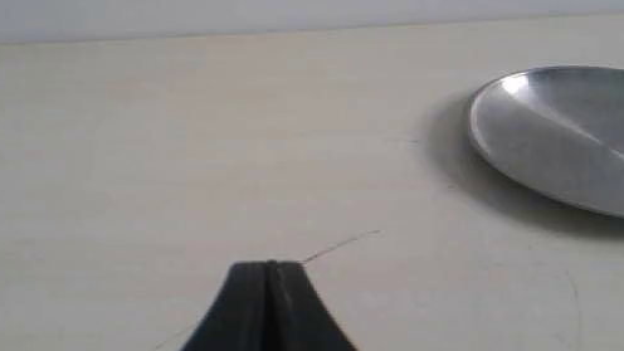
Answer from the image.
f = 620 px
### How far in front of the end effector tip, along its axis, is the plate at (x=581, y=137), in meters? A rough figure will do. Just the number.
0.34

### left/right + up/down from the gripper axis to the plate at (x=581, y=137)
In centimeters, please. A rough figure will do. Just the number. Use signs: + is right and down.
+24, +9

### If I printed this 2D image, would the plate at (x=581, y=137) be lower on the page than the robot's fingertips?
no

